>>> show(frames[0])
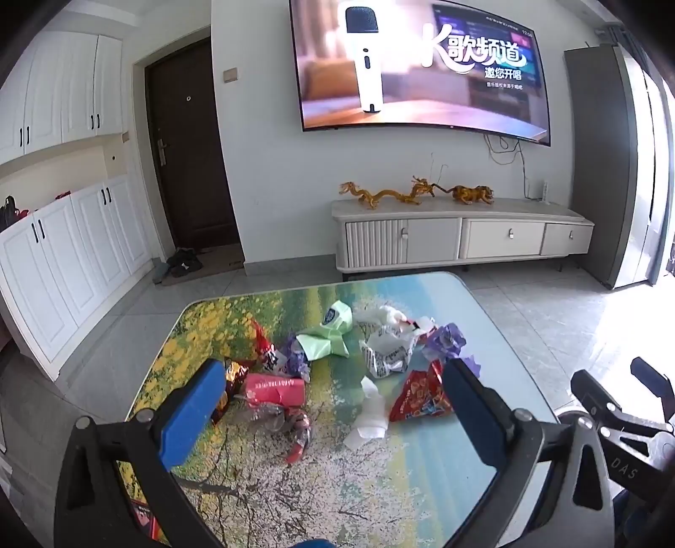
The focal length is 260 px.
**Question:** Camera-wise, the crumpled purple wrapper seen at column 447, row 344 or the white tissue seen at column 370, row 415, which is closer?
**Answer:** The white tissue.

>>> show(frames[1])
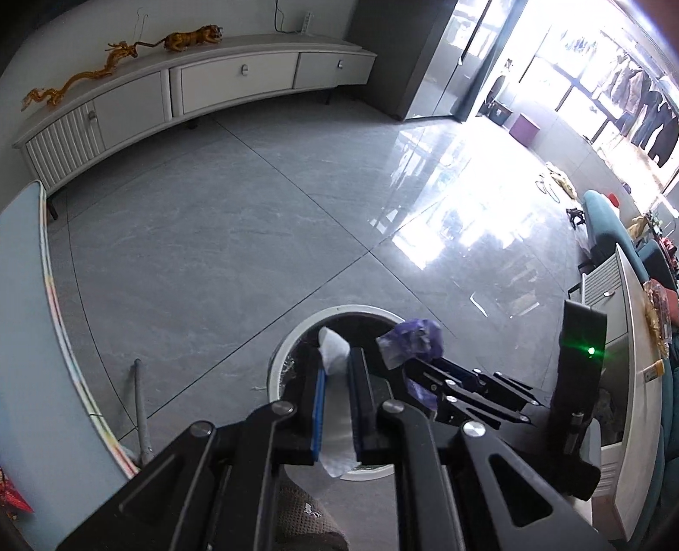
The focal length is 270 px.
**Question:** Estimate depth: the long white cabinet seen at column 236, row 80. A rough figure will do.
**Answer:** 831 mm.

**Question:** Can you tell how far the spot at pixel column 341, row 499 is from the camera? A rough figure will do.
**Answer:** 425 mm.

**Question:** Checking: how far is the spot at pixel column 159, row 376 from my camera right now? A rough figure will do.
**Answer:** 463 mm.

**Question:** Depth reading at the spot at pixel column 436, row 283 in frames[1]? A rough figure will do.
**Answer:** 813 mm.

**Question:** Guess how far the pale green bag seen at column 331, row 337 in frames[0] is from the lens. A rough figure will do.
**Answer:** 349 mm.

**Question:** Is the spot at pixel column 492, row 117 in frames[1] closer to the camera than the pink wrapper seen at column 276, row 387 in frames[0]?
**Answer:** Nope.

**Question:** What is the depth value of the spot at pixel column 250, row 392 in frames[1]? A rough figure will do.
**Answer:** 510 mm.

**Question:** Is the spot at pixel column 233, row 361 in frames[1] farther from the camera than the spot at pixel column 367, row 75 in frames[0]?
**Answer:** Nope.

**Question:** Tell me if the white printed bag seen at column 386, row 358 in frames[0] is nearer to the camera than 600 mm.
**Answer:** Yep.

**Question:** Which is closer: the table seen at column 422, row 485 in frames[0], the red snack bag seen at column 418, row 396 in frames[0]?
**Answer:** The table.

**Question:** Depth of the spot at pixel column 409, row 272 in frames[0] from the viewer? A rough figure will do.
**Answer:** 1418 mm.

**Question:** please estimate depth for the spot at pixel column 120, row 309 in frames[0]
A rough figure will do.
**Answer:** 1441 mm.

